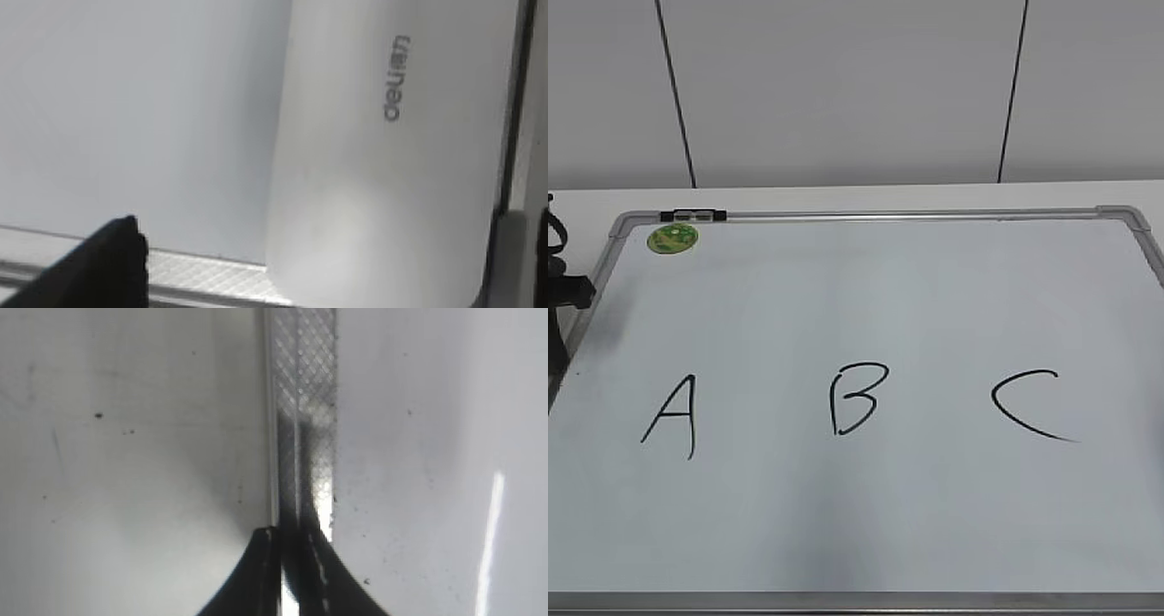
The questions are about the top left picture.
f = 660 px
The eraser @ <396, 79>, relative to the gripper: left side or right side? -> Easy: right.
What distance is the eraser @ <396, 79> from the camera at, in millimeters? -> The depth is 190 millimeters.
